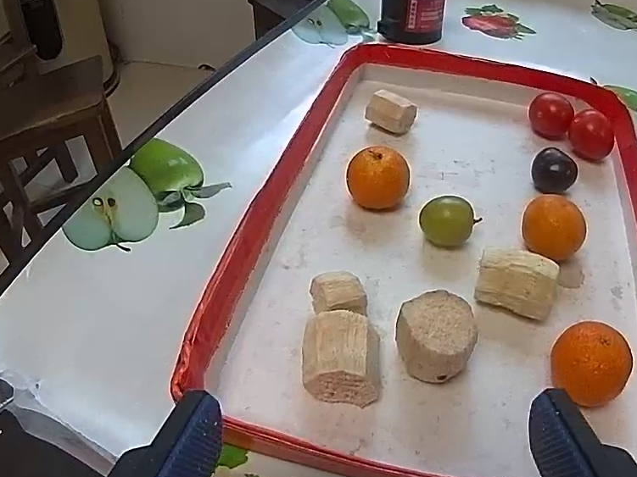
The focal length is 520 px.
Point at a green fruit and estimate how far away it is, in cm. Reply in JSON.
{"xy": [448, 221], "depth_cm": 25.8}
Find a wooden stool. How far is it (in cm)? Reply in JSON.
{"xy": [11, 128], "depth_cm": 85.4}
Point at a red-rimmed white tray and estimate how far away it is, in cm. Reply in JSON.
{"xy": [265, 230], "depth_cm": 25.5}
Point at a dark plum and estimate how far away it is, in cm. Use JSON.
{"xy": [554, 170], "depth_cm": 28.9}
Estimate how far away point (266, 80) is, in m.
0.357
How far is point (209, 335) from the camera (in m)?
0.208
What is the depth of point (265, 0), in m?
1.212
